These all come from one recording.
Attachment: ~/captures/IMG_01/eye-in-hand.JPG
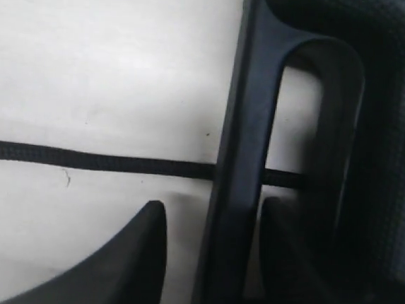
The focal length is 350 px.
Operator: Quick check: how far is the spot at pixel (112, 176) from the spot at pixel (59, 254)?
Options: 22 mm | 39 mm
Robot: 39 mm
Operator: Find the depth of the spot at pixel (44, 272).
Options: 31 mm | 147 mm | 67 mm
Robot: 147 mm
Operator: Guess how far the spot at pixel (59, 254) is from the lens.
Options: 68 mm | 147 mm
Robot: 147 mm
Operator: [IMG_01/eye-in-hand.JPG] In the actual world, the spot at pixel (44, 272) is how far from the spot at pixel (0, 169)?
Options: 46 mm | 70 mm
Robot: 46 mm
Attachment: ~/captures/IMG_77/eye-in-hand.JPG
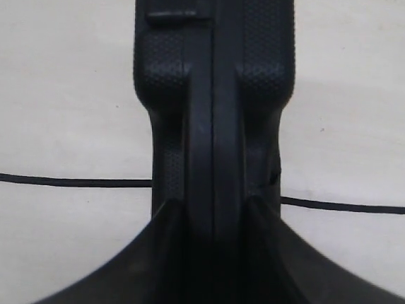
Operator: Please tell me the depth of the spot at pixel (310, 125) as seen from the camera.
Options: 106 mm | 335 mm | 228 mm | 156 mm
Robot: 335 mm
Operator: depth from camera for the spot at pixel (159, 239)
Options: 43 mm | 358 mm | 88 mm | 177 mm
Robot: 88 mm
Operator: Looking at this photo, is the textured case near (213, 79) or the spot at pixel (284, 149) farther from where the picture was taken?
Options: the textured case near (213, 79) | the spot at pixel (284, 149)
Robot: the spot at pixel (284, 149)
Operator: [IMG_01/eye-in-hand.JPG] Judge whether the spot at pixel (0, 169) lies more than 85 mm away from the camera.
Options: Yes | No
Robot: Yes
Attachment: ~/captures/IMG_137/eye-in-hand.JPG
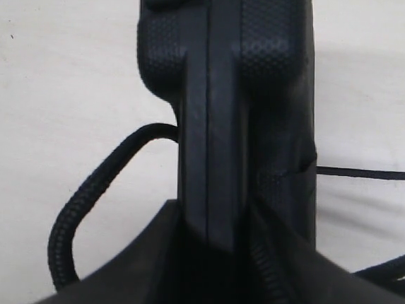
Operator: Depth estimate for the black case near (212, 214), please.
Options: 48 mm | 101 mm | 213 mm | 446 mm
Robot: 101 mm
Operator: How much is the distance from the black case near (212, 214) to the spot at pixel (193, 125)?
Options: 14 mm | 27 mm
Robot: 27 mm
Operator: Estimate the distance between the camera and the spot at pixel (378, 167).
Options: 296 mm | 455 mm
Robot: 296 mm
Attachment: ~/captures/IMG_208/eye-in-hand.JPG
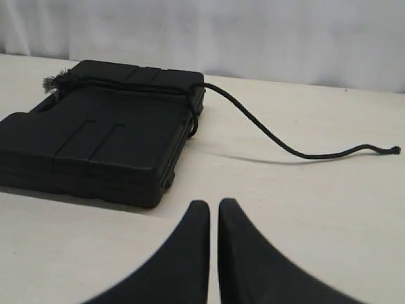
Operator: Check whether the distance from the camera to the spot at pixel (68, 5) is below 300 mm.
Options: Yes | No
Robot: No
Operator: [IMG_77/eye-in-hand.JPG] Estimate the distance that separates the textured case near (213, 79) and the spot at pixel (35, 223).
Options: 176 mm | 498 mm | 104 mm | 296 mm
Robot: 296 mm
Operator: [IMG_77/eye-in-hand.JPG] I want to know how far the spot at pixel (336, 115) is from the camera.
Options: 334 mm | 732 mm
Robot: 334 mm
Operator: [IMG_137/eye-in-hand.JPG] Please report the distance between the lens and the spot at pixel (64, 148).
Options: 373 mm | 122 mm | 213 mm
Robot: 373 mm
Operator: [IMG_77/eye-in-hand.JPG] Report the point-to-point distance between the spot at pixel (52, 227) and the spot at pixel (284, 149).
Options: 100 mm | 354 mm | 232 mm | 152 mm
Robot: 232 mm
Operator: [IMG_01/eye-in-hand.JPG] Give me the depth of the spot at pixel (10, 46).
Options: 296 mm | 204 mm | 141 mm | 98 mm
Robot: 141 mm
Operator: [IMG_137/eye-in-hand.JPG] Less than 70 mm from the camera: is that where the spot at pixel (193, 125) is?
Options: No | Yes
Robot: No
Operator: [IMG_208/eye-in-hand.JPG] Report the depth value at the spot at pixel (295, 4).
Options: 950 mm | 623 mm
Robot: 623 mm
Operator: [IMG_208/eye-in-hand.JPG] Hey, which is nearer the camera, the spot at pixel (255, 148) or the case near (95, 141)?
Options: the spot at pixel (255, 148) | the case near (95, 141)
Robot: the case near (95, 141)
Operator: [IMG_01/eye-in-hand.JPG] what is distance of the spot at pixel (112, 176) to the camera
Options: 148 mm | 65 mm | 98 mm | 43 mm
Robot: 148 mm
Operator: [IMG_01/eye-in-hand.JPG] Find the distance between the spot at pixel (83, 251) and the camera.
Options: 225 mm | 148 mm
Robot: 148 mm
